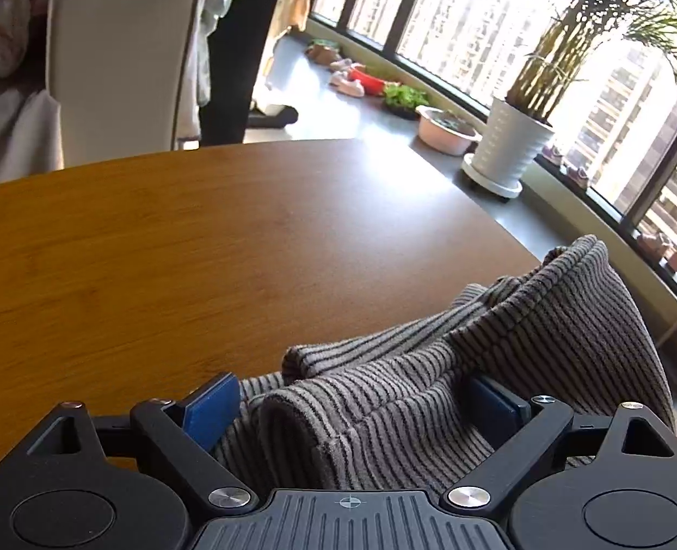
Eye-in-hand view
> How much distance lies between the spot at pixel 286,41 and the spot at pixel 546,74, point to point, in m? Just the number.
2.40
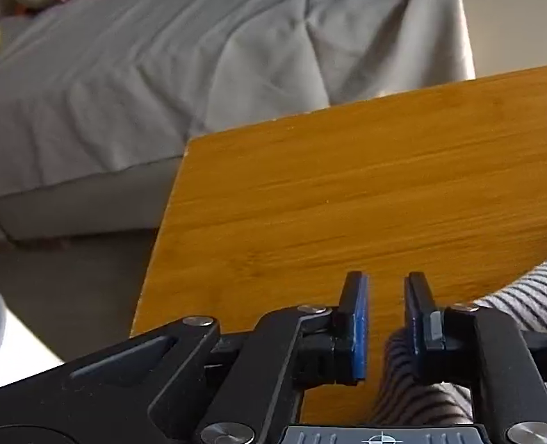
> How much distance lies between the spot at pixel 234,121 and the spot at pixel 343,94, point to point, in m? Just the number.
0.18
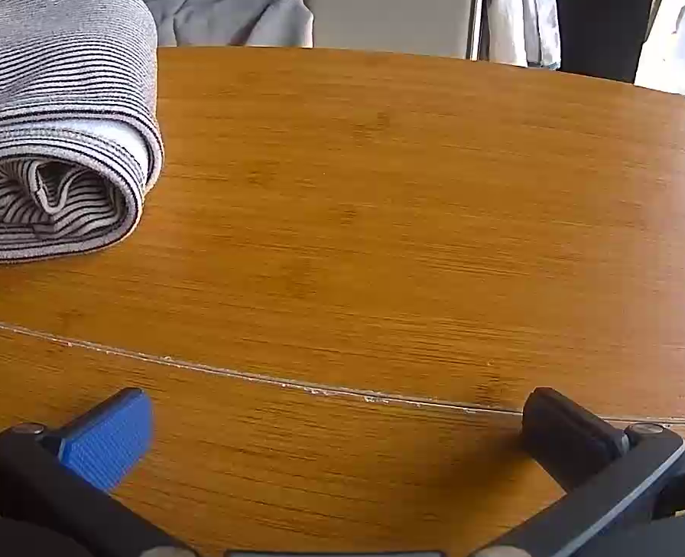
> How much distance lies between the spot at pixel 403,532 and the spot at pixel 170,345, point to point, in m? Just the number.
0.09
